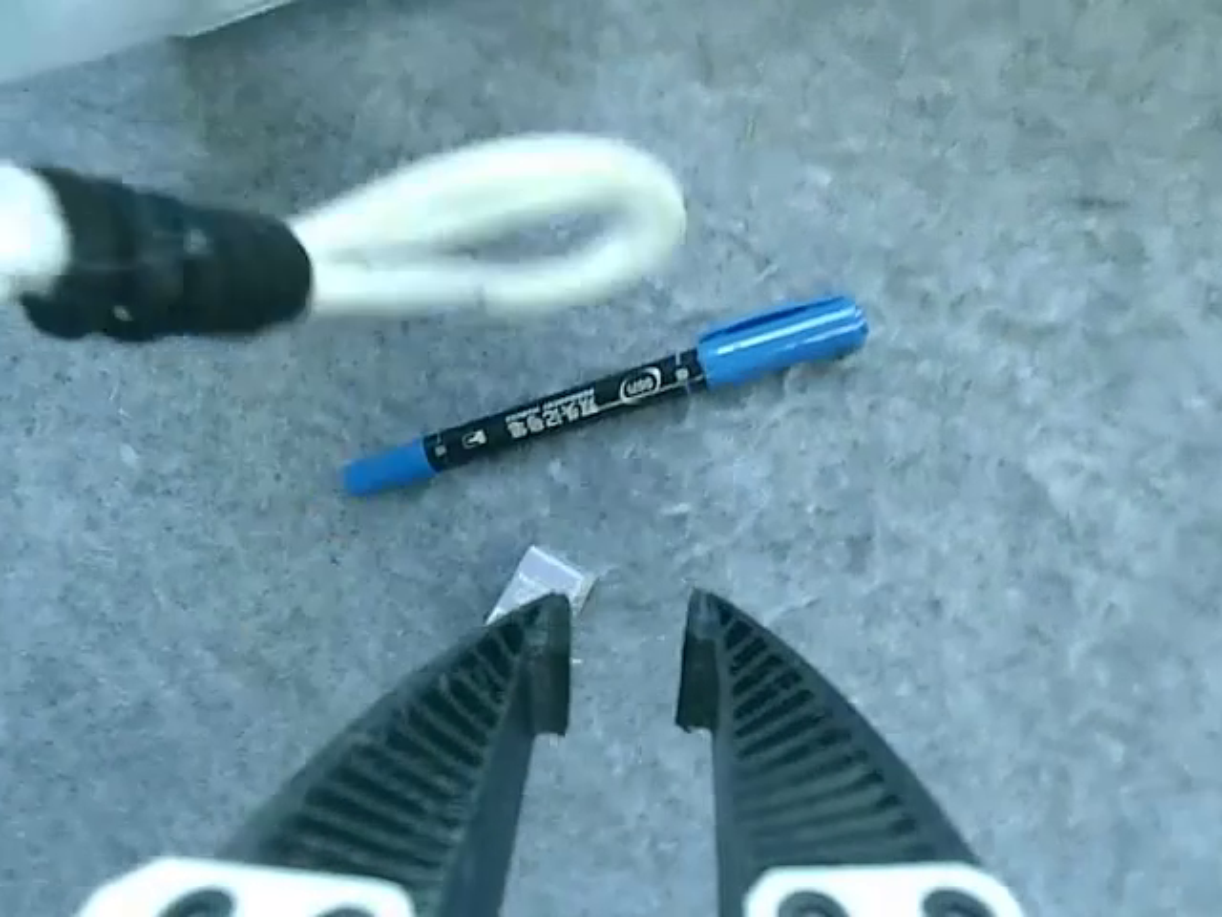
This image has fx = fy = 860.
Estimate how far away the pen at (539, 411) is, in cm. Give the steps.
True size ~ 14.2 cm
Edge pixels: (343, 470), (863, 316)
Apparent size = sqrt((863 - 343)**2 + (470 - 316)**2) = 542 px
Depth = focal length * true size / apparent size = 860 * 14.2 / 542 = 22.5 cm
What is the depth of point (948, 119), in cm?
21.9
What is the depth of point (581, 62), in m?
0.243
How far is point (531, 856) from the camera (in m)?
0.218
